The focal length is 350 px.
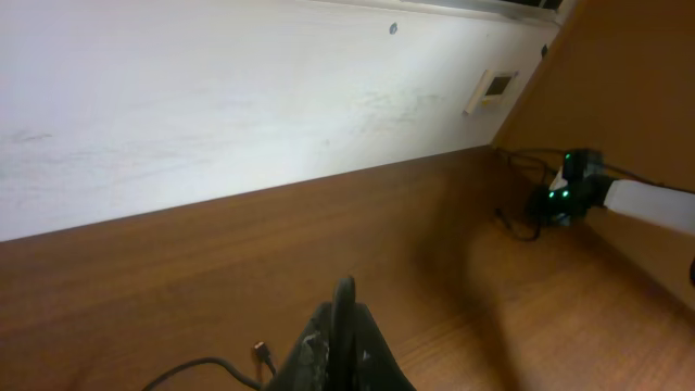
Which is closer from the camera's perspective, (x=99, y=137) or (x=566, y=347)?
(x=99, y=137)

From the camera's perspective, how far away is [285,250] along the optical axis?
0.621 m

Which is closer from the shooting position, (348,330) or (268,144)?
(348,330)

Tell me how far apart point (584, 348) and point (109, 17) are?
0.884 m

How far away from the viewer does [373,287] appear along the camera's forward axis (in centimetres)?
61.4

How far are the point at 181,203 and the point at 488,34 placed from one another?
719 millimetres

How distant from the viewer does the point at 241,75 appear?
524mm

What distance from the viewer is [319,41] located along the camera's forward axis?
1.825 ft

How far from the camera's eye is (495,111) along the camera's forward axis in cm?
101.7

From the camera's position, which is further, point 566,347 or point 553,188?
point 553,188

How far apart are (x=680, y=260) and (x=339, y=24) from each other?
2.994 ft

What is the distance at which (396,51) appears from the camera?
655mm

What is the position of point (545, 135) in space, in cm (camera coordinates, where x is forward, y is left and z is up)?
(100.3, -56.6, 17.4)

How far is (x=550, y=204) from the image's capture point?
0.775 m

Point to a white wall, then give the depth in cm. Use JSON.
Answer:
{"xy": [217, 98], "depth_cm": 52.8}

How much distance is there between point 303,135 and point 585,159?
1.859ft

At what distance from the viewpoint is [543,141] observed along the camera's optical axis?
1.012 m

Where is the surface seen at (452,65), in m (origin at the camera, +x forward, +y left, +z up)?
(0.770, -0.228, 0.286)
